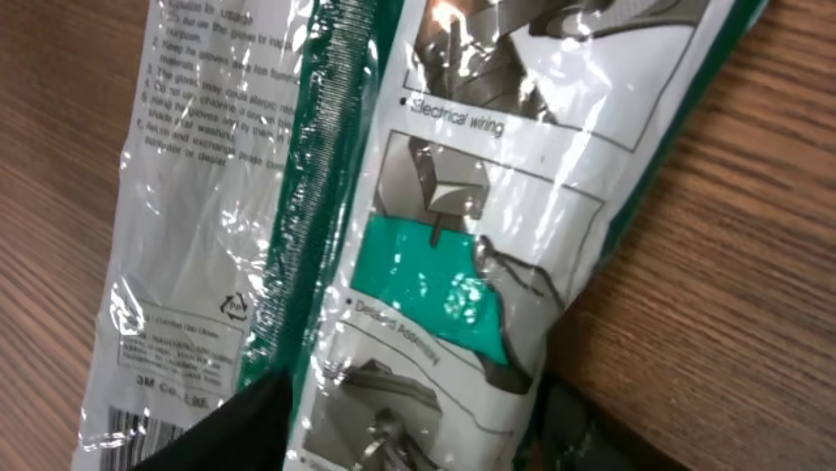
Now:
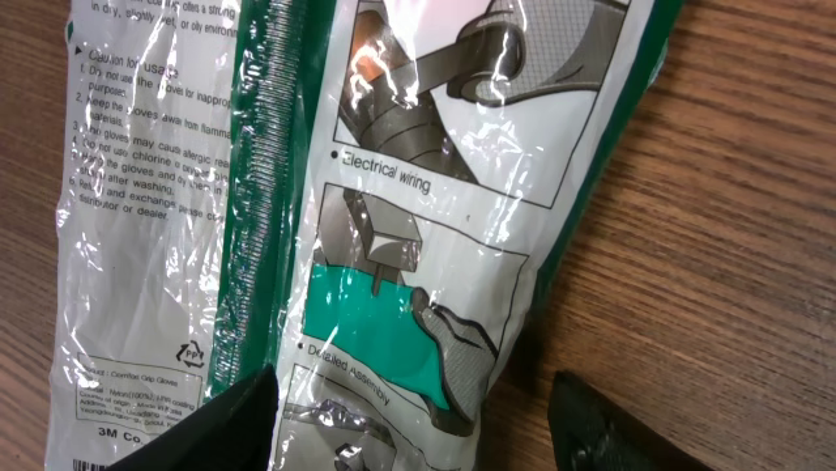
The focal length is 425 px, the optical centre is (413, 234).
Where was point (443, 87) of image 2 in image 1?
moved
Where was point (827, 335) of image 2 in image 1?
out of view
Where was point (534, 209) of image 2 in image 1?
moved
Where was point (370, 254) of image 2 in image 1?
moved
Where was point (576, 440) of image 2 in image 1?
on the gripper
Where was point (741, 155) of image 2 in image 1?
out of view
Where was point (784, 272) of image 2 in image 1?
out of view
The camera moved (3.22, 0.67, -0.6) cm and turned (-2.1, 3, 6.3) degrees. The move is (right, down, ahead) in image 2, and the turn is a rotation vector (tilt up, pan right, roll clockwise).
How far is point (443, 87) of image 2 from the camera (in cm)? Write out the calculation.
Same point in image 1: it moved, so can't triangulate
Depth ≈ 7.5 cm
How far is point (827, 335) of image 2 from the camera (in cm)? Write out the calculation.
Same point in image 1: out of view, so can't triangulate
Depth ≈ 7.9 cm
